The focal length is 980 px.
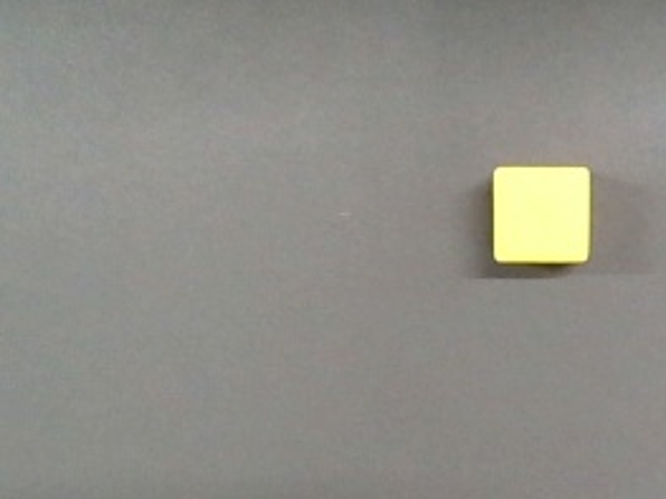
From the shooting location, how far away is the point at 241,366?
0.60 m

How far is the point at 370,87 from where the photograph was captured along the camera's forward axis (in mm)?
574

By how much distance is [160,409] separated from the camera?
609 mm

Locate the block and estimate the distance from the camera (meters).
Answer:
[540, 219], 0.510 meters

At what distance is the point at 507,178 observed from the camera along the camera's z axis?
514 millimetres

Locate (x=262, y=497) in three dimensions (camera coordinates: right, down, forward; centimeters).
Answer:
(-4.3, 15.1, 59.9)

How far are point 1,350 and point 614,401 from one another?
0.37m

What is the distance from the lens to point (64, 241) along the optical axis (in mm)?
616

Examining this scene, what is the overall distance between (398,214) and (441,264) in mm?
38

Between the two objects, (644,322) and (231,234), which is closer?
(644,322)

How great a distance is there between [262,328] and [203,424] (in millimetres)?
70

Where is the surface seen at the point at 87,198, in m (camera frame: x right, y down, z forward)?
(-0.142, -0.028, 0.612)

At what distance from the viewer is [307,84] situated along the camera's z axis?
58.2cm

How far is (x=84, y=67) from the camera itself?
0.61 meters

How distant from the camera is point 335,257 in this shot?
22.96 inches

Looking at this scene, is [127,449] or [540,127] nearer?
[540,127]

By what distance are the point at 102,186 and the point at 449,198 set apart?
205mm
